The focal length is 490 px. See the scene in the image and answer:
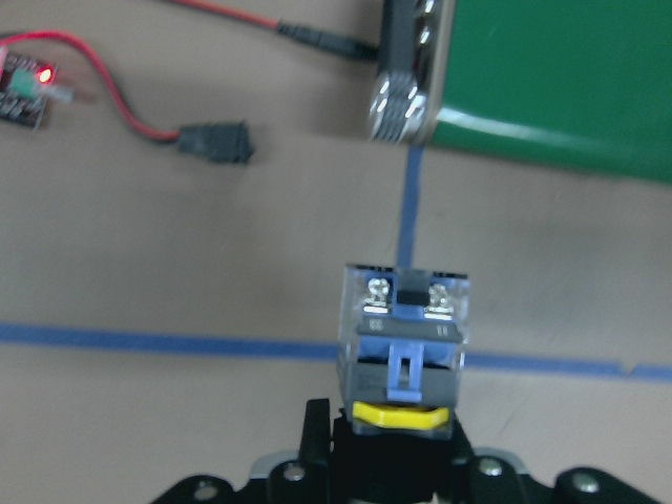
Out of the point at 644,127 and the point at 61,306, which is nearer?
the point at 644,127

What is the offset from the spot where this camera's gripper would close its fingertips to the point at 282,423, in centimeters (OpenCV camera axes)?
(-4.4, 3.8, 11.4)

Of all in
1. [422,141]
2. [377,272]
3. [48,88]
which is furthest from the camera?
[48,88]

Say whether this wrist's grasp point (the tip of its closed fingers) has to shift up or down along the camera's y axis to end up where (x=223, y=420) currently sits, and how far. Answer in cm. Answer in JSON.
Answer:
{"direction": "down", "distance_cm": 3.5}

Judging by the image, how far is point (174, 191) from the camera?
26.4 centimetres

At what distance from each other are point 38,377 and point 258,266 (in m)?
0.127

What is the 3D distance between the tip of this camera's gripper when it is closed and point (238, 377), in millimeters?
130

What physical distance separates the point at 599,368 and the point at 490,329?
0.255 feet

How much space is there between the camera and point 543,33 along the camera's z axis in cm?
21.8

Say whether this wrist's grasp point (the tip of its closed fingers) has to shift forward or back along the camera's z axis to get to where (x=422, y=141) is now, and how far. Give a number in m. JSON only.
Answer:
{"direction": "forward", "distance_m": 0.060}

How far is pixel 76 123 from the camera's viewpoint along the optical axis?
0.256 meters

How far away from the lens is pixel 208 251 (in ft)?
0.876

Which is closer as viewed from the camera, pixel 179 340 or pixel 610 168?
pixel 610 168

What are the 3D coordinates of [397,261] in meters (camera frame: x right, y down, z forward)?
(0.034, 0.005, 0.284)

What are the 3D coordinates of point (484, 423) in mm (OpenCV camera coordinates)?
(88, 103, 294)

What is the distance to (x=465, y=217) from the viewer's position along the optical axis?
28.9cm

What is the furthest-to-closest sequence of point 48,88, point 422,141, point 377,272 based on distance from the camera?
point 48,88, point 422,141, point 377,272

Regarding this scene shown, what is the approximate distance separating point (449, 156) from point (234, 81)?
130 mm

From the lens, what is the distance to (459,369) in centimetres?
12.2

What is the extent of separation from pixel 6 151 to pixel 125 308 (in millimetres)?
100

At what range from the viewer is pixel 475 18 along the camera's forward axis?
0.214 meters

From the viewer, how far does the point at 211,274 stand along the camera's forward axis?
0.877ft

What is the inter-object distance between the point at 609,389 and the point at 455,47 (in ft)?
0.765

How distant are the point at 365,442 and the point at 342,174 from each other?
18.1 centimetres

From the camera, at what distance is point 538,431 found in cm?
30.0

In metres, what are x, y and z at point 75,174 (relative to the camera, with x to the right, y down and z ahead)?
(-0.139, -0.042, 0.256)

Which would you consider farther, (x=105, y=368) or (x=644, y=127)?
(x=105, y=368)
